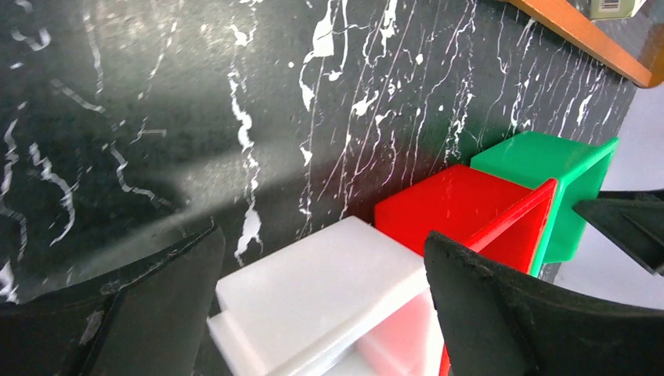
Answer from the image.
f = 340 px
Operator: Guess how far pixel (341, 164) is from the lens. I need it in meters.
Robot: Looks like 0.213 meters.
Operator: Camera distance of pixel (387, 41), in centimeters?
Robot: Looks like 20.0 centimeters.
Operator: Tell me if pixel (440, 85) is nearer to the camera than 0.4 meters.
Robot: yep
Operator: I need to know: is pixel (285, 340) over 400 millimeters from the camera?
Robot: nope
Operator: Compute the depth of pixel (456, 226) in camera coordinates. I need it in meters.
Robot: It's roughly 0.210 meters from the lens.
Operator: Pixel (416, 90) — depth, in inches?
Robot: Depth: 9.1 inches.
